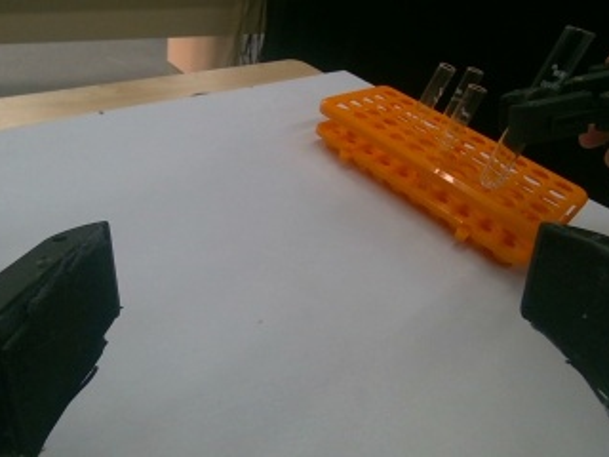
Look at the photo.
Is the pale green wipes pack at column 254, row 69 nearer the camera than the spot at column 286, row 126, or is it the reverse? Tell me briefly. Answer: I can't tell, because I don't see any pale green wipes pack.
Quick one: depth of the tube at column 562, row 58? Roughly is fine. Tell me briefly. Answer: Looks like 243 mm.
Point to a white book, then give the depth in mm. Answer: There isn't a white book in this view.
